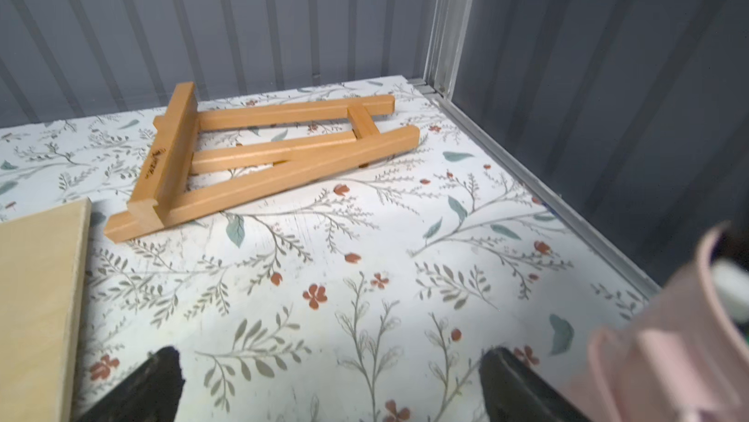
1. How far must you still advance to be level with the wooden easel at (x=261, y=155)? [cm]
Looks like 23.3 cm.
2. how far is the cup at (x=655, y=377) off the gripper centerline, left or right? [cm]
Best guess: 8.9 cm right.
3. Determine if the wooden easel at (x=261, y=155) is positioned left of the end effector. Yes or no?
Yes
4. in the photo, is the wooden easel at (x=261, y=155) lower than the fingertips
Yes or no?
No.
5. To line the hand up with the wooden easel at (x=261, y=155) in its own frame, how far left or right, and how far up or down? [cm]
You'd move 7.8 cm left and 2.6 cm down.
